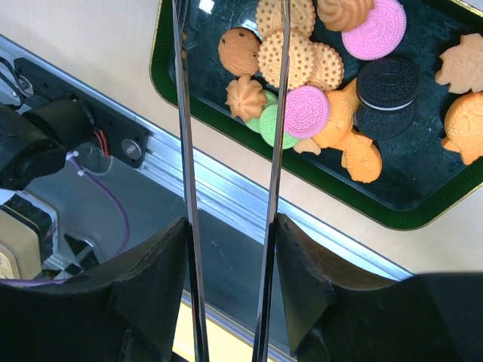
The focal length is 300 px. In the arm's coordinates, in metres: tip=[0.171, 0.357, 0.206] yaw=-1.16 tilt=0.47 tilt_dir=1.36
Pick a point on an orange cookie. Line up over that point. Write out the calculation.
Orange cookie: at (247, 99)
Spot straight below the gripper: (297, 121)
Gap right in the image ~ -0.052 m
Gap up in the image ~ 0.006 m
Image right, in the arm's axes = (cos(yaw), sin(yaw)) = (cos(-1.16), sin(-1.16)) = (0.399, -0.917)
Image up, in the arm's axes = (-sin(yaw), cos(yaw)) = (0.917, 0.399)
Move = gap right * image right + gap up * image up = -0.052 * (0.399, -0.917) + 0.006 * (0.917, 0.399) = (-0.015, 0.050) m
New position = tip + move = (0.171, 0.357) + (-0.015, 0.050) = (0.156, 0.407) m
Distance to move = sqrt((-0.015)**2 + 0.050**2) = 0.052 m
Lined up to begin with (within 0.02 m)? 0.052 >= 0.02, so no
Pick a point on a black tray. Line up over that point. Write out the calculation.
Black tray: at (425, 177)
Spot straight below the gripper: (297, 121)
Gap right in the image ~ 0.117 m
Gap up in the image ~ -0.055 m
Image right, in the arm's axes = (cos(yaw), sin(yaw)) = (cos(-1.16), sin(-1.16)) = (0.399, -0.917)
Image up, in the arm's axes = (-sin(yaw), cos(yaw)) = (0.917, 0.399)
Move = gap right * image right + gap up * image up = 0.117 * (0.399, -0.917) + (-0.055) * (0.917, 0.399) = (-0.004, -0.129) m
New position = tip + move = (0.171, 0.357) + (-0.004, -0.129) = (0.167, 0.228) m
Distance to move = sqrt((-0.004)**2 + (-0.129)**2) = 0.129 m
Lined up to begin with (within 0.02 m)? 0.129 >= 0.02, so no
